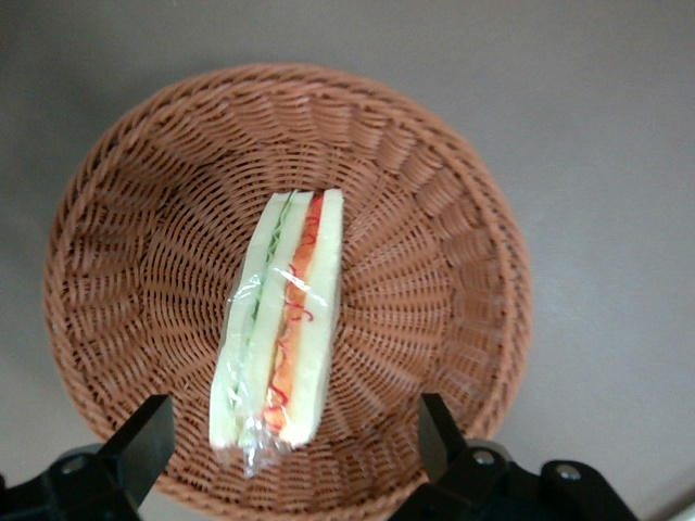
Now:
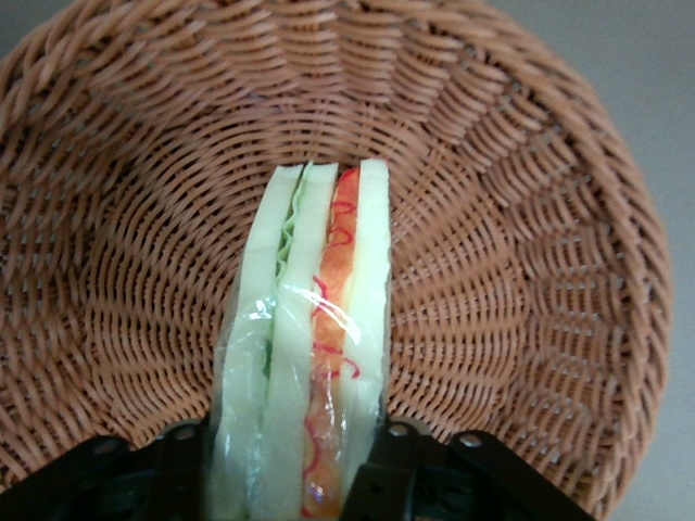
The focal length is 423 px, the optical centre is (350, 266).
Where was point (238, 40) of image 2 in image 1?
[248, 113]
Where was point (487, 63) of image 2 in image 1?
[402, 128]
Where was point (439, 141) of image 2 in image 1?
[384, 172]
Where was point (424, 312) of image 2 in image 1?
[376, 289]
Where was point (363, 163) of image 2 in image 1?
[326, 192]
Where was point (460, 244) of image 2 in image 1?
[400, 242]
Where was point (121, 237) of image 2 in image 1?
[168, 239]
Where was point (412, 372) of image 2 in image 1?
[369, 331]
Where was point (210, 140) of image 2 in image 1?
[229, 173]
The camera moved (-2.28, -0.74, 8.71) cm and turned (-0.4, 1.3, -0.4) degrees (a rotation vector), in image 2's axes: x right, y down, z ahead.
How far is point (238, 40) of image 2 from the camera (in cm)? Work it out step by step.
Match in image 1: (248, 113)
Lens distortion: small
With the camera's turn undone = (248, 113) rotated by (0.4, -1.3, 0.4) degrees = (239, 108)
Disparity in y = 108 − 40 = 68 px
Pixels from centre = 108 − 266 = -158 px
Depth = (focal length × move down − pixels from centre × move ahead) ÷ disparity = (423 × (-0.74) − (-158) × 8.71) ÷ 68 = (-313.02 − (-1376.18)) ÷ 68 = 1063.16 ÷ 68 = 15.6 cm
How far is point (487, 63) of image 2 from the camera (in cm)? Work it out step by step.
Match in image 1: (402, 128)
Lens distortion: small
With the camera's turn undone = (402, 128) rotated by (0.4, -1.3, 0.4) degrees = (393, 125)
Disparity in x = 393 − 487 = -94 px
Pixels from centre = 393 − 350 = 43 px
Depth = (focal length × move right − pixels from centre × move ahead) ÷ disparity = (423 × (-2.28) − 43 × 8.71) ÷ (-94) = (-964.44 − 374.53) ÷ (-94) = -1338.97 ÷ (-94) = 14.2 cm
